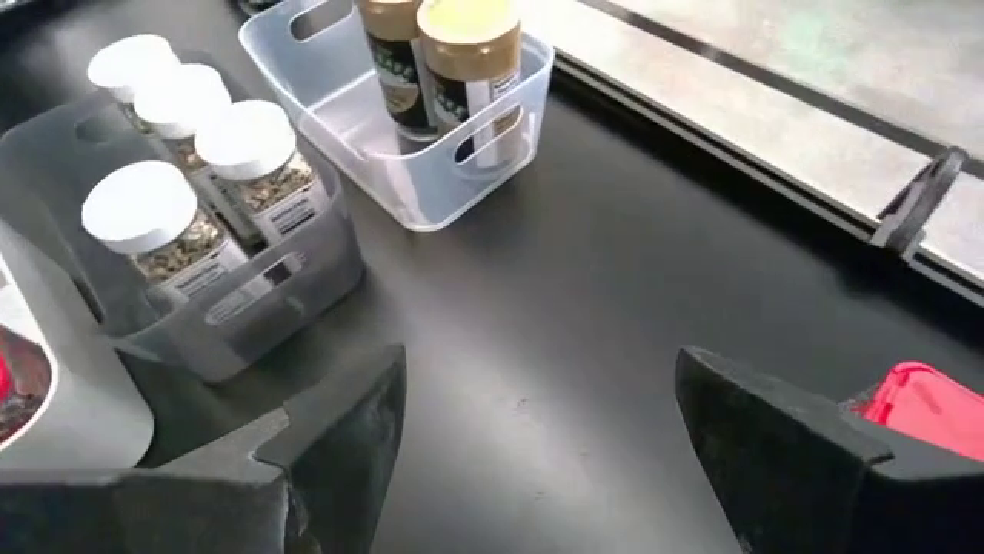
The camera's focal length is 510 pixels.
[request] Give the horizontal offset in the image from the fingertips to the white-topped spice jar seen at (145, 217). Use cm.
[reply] Close to 17 cm to the left.
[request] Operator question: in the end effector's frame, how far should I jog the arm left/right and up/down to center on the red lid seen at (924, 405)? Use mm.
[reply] It's 157 mm to the right and 58 mm down in the gripper's frame.
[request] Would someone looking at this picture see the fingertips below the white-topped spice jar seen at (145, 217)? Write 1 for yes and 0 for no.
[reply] 1.
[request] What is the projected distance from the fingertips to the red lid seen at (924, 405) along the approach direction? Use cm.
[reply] Around 7 cm to go.
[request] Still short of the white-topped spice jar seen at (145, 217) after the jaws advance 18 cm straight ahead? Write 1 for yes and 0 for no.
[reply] 0
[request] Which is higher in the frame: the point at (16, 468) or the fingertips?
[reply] In the frame, the fingertips appear higher than the point at (16, 468).
